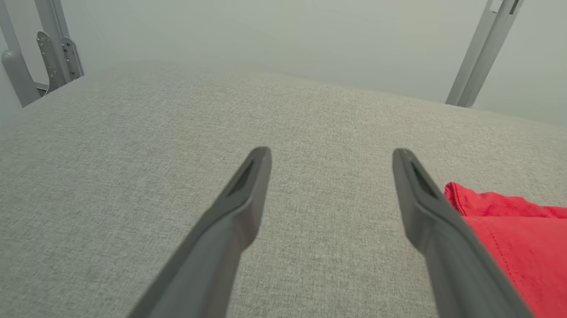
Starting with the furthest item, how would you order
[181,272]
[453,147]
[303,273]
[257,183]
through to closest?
[453,147] > [303,273] > [257,183] > [181,272]

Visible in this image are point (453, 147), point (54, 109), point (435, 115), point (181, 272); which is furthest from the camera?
point (435, 115)

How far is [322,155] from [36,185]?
0.23 m

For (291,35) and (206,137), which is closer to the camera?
(206,137)

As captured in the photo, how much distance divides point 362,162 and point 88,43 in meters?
0.84

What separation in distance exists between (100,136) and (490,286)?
31.8 centimetres

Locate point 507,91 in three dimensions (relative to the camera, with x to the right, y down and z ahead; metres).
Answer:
(0.543, -0.164, 0.664)

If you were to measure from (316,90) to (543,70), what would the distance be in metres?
0.60

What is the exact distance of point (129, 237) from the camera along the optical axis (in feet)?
0.69

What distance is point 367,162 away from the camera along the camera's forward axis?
0.28 metres

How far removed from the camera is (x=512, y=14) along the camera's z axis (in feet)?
1.85

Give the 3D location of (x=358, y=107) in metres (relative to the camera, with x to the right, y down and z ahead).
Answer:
(0.094, -0.065, 0.370)

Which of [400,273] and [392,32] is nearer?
[400,273]

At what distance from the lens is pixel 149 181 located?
0.816 ft

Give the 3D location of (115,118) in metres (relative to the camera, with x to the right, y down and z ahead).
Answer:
(-0.167, -0.042, 0.317)

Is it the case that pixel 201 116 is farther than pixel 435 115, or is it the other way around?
pixel 435 115

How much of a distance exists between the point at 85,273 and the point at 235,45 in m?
0.64

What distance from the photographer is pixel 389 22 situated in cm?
62.4

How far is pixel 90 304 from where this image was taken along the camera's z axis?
0.18 meters

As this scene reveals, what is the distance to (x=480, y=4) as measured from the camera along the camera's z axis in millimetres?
565

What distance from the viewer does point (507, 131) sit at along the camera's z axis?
0.35 metres

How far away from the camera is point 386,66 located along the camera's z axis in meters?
0.68

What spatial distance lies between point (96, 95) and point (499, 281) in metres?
0.40
